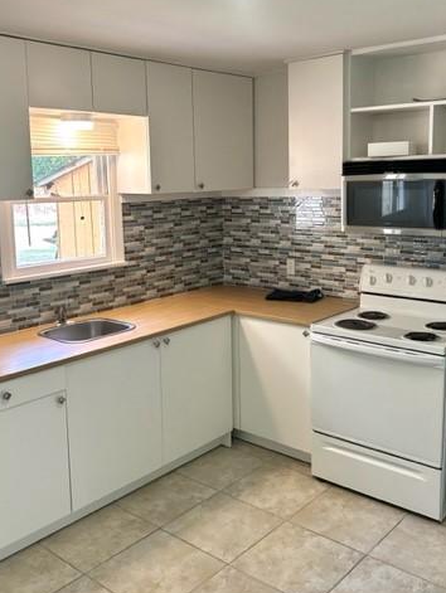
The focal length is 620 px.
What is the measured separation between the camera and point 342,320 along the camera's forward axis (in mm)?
3153

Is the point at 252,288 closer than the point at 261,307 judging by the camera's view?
No

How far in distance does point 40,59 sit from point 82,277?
1155 mm

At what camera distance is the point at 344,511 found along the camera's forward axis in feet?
9.62

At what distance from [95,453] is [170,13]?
1.92 metres

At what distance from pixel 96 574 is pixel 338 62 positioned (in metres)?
2.62

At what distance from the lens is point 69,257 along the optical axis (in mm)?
3363

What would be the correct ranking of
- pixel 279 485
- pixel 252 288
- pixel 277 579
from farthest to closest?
1. pixel 252 288
2. pixel 279 485
3. pixel 277 579

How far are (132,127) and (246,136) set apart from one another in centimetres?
82

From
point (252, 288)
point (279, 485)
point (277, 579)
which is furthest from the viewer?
point (252, 288)

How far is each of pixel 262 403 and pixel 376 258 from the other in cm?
103

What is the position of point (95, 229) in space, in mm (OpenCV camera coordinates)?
(-719, -377, 3469)

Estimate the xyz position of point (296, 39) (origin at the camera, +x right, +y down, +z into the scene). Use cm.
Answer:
(34, -119, 281)

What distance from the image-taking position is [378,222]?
9.90 ft

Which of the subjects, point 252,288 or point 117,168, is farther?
point 252,288

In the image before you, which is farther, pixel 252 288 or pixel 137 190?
pixel 252 288

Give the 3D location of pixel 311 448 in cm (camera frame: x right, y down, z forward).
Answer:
(46, 78, 322)

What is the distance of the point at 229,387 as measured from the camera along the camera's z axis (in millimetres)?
3537

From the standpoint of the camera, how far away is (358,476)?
3027 mm

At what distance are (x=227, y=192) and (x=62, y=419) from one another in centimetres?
200

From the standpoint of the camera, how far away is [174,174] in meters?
3.41

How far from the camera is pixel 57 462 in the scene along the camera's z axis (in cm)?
270

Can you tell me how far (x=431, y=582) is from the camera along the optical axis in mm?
2418
